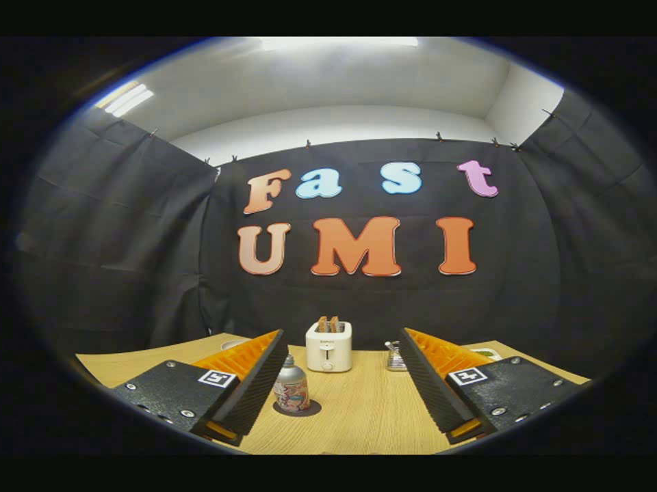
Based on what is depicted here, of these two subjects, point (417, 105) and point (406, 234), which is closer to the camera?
point (406, 234)

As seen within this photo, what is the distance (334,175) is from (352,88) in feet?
4.081

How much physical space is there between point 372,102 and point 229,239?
173.9cm

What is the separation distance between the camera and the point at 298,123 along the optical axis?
5.093 feet

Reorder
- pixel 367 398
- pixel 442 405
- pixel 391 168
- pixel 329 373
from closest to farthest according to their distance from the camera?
pixel 442 405, pixel 367 398, pixel 329 373, pixel 391 168

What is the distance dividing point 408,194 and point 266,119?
1.555 m

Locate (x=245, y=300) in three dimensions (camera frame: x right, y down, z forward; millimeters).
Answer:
(-397, 292, 984)

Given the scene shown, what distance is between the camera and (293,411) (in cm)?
32.3

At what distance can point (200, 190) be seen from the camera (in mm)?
1076

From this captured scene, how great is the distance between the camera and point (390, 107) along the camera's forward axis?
4.973ft

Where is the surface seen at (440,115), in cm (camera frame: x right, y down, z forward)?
(95.1, -132.9, 144.5)

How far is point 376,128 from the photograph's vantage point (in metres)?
1.457

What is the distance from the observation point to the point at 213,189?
44.90 inches

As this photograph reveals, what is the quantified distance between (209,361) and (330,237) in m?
0.844

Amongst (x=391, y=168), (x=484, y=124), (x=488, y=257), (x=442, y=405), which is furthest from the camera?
(x=484, y=124)

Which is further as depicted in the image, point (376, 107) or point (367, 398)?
point (376, 107)

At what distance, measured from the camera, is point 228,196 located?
1115 mm

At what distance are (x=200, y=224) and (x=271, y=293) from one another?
0.591 m

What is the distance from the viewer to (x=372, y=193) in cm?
90.6

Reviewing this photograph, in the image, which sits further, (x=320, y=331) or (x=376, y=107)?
(x=376, y=107)

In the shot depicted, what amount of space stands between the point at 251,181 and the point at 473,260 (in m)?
1.131

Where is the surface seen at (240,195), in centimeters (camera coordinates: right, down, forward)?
(-46.3, -30.6, 109.2)

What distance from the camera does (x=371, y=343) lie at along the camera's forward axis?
31.45 inches
